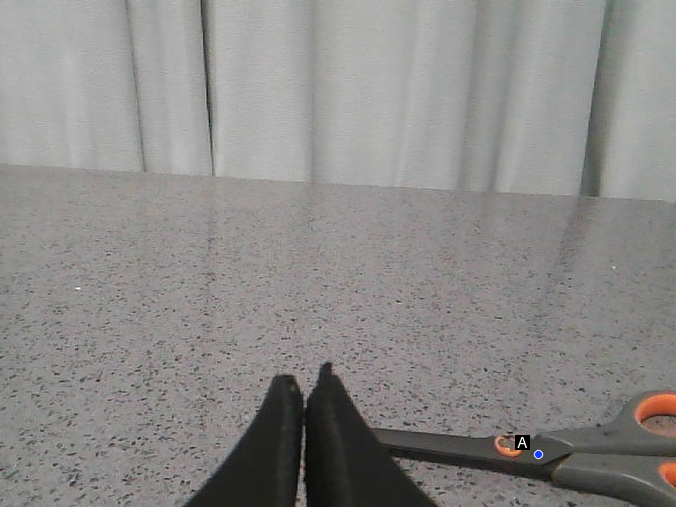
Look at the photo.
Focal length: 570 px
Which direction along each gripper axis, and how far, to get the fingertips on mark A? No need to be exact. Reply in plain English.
Travel 9cm to the right, 8cm down and 9cm forward.

